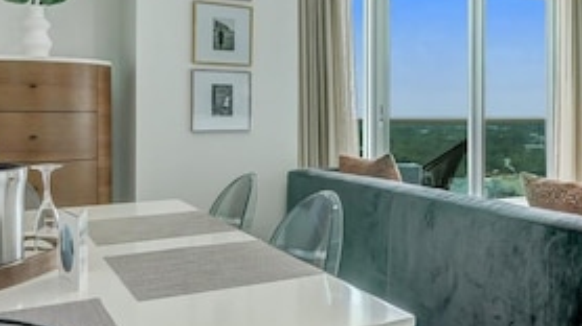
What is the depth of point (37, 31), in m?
2.852
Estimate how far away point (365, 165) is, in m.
3.178
